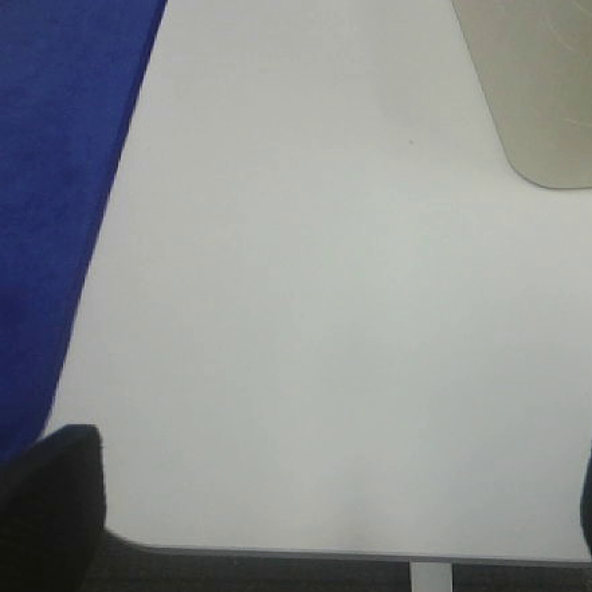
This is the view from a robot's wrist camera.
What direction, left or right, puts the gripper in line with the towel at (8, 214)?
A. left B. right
A.
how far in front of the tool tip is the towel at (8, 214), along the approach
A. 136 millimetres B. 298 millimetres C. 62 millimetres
B.
